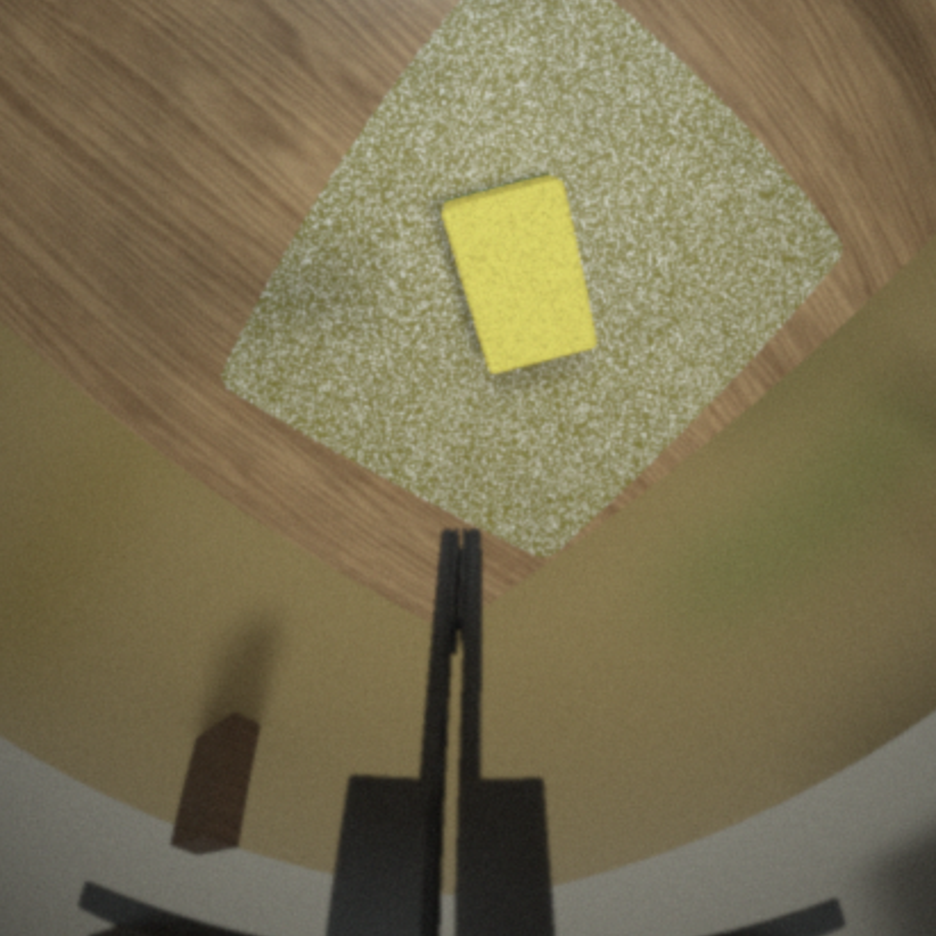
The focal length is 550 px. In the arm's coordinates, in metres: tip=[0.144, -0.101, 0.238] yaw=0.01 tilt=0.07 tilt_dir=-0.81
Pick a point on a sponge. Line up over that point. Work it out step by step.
Sponge: at (520, 272)
Where the gripper would land: (457, 275)
Offset right in the image: about 0.038 m
Offset up in the image: about 0.012 m
Image right, in the arm's axes = (cos(yaw), sin(yaw)) = (cos(0.01), sin(0.01)) = (1.000, 0.010)
Image up, in the arm's axes = (-sin(yaw), cos(yaw)) = (-0.010, 1.000)
Move = offset right * image right + offset up * image up = 0.038 * (1.000, 0.010) + 0.012 * (-0.010, 1.000) = (0.038, 0.012) m
Goal = tip + move = (0.144, -0.101) + (0.038, 0.012) = (0.182, -0.089) m
Distance to move = sqrt(0.038^2 + 0.012^2) = 0.040 m
Lined up before moving (within 0.02 m)? 0.040 >= 0.02, so no
